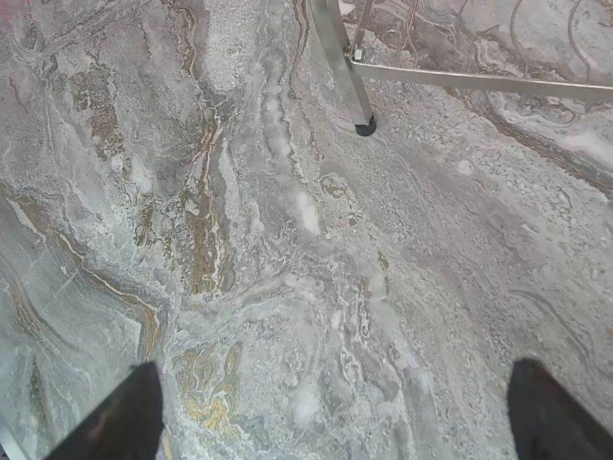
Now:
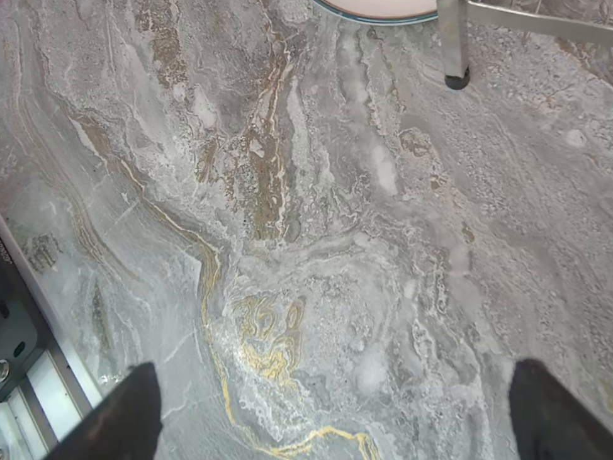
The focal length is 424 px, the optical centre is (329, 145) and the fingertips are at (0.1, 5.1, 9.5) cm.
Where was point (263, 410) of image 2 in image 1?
out of view
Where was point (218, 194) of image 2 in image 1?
[156, 255]
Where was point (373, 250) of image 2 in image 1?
[302, 288]
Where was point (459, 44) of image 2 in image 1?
[358, 99]
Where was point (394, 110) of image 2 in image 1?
[314, 159]
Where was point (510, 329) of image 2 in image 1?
[424, 343]
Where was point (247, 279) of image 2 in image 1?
[185, 334]
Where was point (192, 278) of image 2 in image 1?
[132, 340]
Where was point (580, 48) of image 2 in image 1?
[462, 92]
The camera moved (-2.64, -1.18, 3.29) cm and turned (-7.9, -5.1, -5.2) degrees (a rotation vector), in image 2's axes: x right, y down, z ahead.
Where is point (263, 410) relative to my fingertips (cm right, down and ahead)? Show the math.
Same point in image 1: out of view, so can't triangulate
Depth by eye ≈ 25.2 cm
Right of the camera ≈ -4.0 cm
Down from the camera ≈ 14.7 cm
From the fingertips = (right, down, depth) - fingertips = (-4.0, 14.7, 25.2) - (0.1, 5.1, 9.5) = (-4.1, 9.6, 15.7) cm
If I closed now, would that point be between the fingertips? no
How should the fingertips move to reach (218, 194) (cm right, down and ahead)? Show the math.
Same point in image 1: (156, 255)
Lens distortion: small
Without the rotation = (156, 255) rotated by (7.9, 5.1, 5.2) degrees = (196, 179)
Disparity in x = 196 - 218 = -22 px
Pixels from centre = 196 - 329 = -133 px
Depth = (focal length × move right - pixels from centre × move ahead) / disparity = (424 × (-2.64) - (-133) × 3.29) / (-22) = (-1119.36 - (-437.57)) / (-22) = -681.79 / (-22) = 31.0 cm
Right of the camera ≈ -8.2 cm
Down from the camera ≈ 3.3 cm
From the fingertips = (right, down, depth) - fingertips = (-8.2, 3.3, 31.0) - (0.1, 5.1, 9.5) = (-8.3, -1.8, 21.5) cm
If I closed now, would that point be between the fingertips? no
